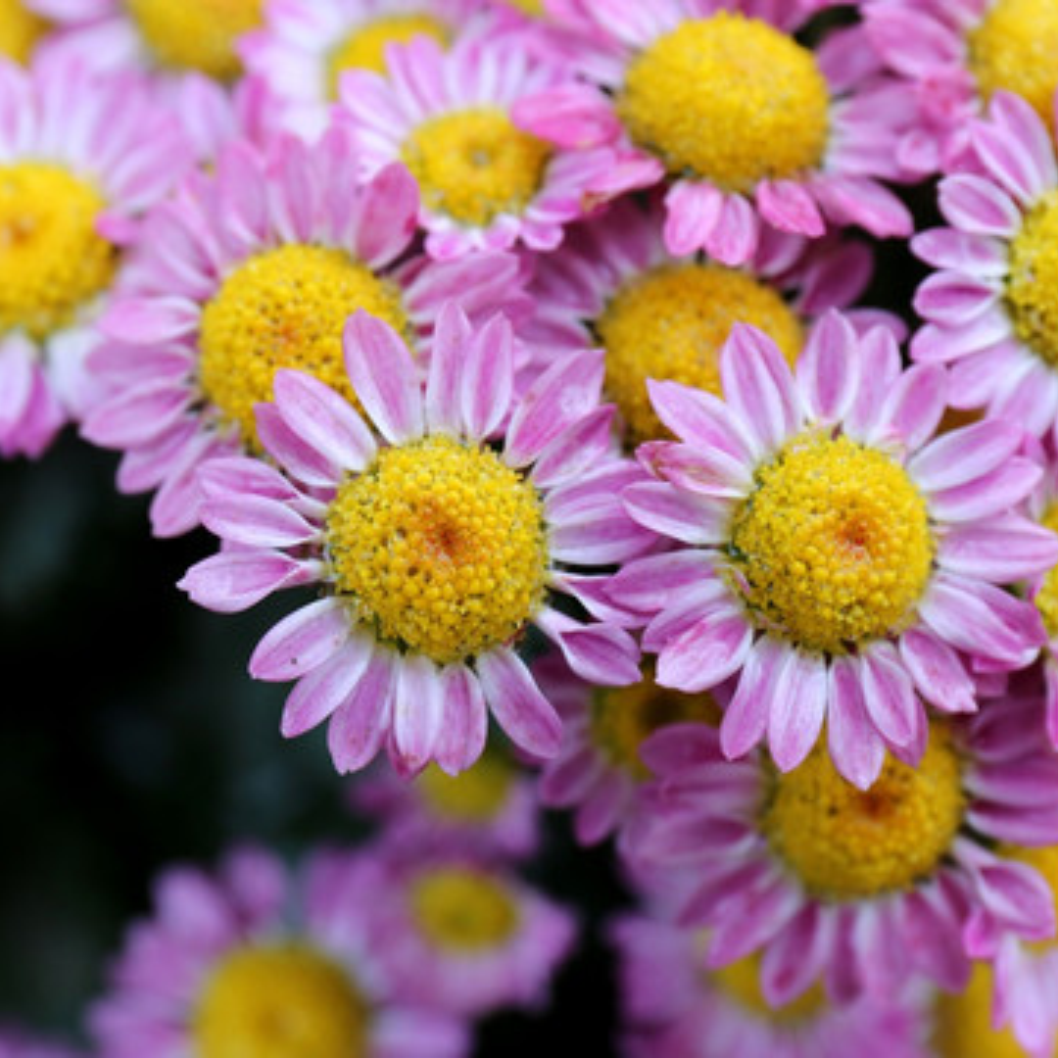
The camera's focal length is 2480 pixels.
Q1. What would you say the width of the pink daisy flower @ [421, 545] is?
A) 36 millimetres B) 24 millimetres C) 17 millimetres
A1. A

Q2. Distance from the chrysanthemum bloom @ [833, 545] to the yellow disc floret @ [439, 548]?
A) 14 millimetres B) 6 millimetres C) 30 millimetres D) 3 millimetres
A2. C

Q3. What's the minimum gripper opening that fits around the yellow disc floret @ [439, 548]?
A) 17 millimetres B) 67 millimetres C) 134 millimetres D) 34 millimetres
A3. A

